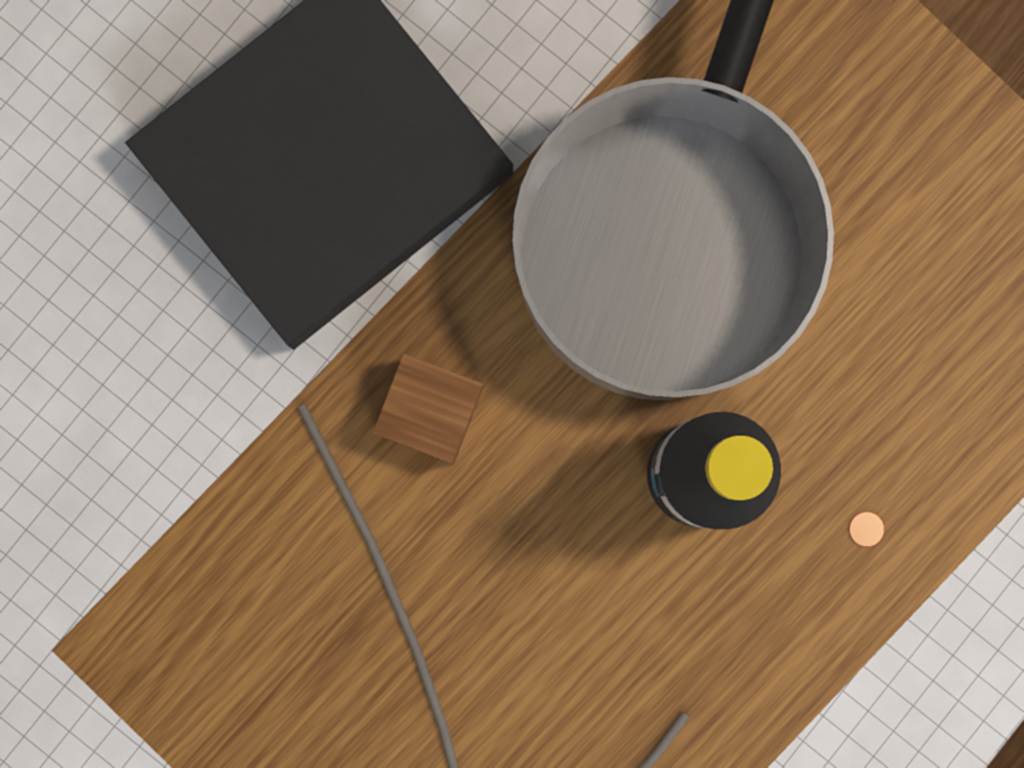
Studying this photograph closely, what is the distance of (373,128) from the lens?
50.15 inches

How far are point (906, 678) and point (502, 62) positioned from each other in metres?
0.419

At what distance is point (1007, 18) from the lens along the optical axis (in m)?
2.056

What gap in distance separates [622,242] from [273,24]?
231 mm

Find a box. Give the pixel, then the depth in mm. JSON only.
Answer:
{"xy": [320, 160], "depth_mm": 1273}

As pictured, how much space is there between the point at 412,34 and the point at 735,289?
0.235m

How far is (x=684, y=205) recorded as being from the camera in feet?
4.301

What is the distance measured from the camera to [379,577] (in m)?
1.304

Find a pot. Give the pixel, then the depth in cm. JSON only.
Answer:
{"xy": [675, 230], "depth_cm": 131.0}

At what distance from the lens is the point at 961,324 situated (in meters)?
1.312

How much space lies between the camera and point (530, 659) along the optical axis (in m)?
1.302

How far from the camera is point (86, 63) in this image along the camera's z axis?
4.327ft

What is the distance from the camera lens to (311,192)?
4.173 ft

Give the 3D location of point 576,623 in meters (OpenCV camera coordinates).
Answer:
(0.036, 0.135, 1.303)

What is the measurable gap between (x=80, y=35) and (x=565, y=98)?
0.280m

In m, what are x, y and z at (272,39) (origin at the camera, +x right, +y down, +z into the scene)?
(-0.133, -0.191, 1.276)
